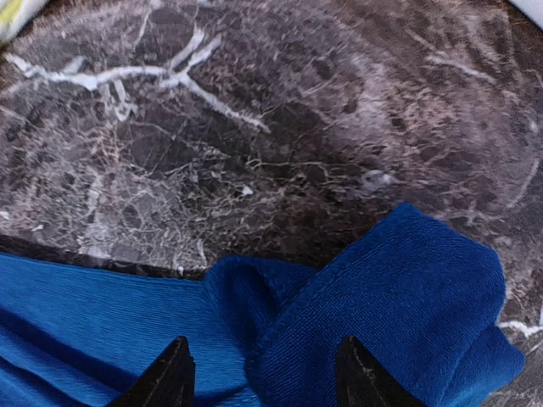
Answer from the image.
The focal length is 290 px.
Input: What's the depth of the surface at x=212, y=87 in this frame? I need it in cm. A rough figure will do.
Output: It's about 12 centimeters away.
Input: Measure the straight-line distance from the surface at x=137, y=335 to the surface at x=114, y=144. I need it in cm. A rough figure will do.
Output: Approximately 9 centimeters.
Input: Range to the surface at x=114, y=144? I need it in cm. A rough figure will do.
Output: Estimated at 12 centimeters.
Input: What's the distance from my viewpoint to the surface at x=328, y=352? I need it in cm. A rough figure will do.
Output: The camera is 10 centimeters from the surface at x=328, y=352.
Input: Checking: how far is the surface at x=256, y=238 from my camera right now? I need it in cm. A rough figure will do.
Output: Roughly 12 centimeters from the viewpoint.
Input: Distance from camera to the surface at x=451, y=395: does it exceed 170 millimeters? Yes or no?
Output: No
